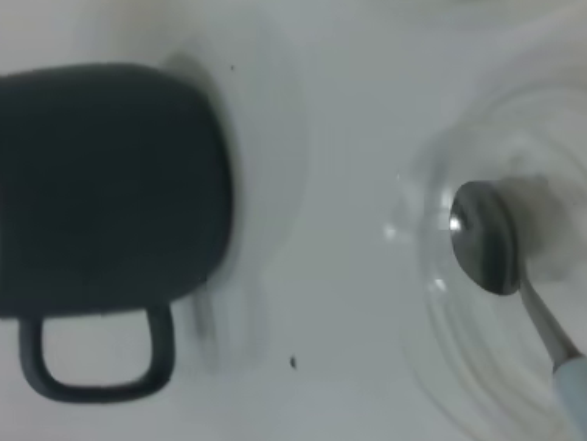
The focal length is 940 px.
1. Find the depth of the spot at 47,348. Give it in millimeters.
540
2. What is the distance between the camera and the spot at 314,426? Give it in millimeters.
312
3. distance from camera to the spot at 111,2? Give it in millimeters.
406
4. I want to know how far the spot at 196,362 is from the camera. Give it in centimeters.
38.1
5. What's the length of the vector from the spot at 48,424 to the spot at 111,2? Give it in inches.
10.6
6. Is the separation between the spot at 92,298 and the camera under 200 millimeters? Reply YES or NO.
NO
